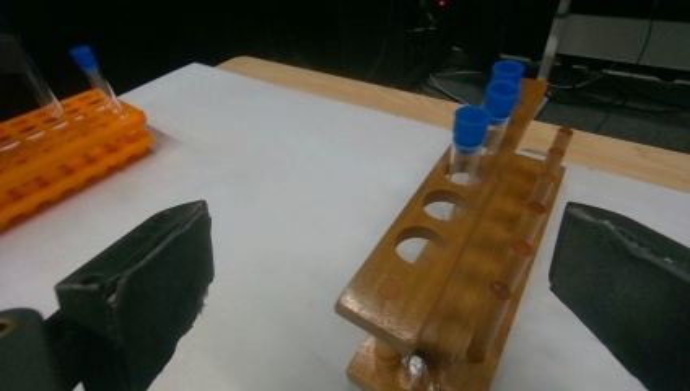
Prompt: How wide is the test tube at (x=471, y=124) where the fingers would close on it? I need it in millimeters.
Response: Best guess: 13 mm.

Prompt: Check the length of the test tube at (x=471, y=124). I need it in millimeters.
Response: I make the test tube at (x=471, y=124) about 43 mm.

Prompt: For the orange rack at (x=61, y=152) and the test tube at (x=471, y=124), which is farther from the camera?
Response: The orange rack, I'd say.

